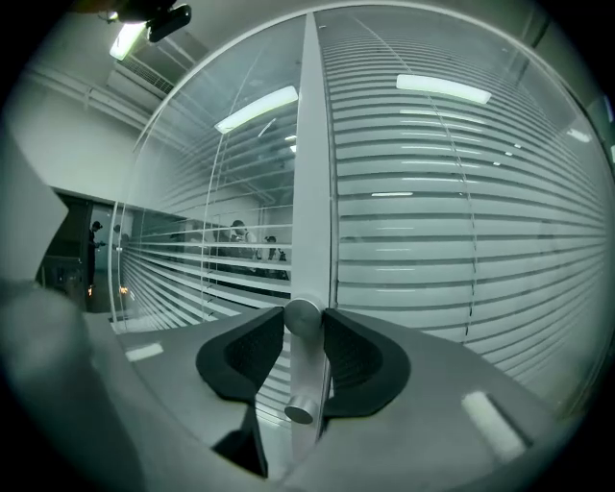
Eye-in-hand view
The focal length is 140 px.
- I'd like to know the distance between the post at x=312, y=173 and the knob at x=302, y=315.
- about 11.4 cm
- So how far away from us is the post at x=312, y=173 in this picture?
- about 11.6 cm
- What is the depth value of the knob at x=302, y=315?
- about 10.0 cm
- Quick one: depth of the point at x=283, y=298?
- about 15.4 cm
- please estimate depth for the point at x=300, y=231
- about 11.5 cm
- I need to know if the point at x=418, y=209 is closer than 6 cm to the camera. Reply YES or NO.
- NO
